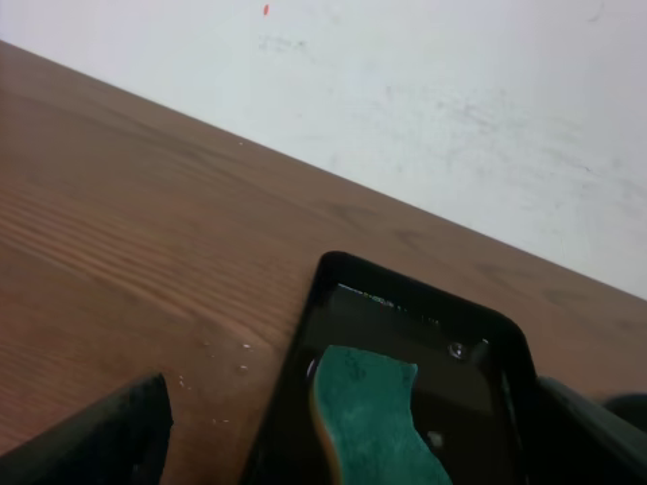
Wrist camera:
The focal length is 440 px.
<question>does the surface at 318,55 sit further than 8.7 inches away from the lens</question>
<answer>Yes.</answer>
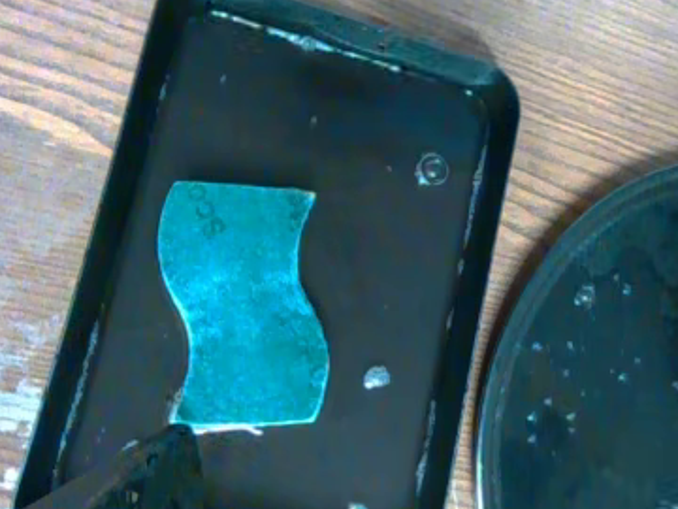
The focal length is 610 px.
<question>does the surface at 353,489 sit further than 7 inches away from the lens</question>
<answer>Yes.</answer>
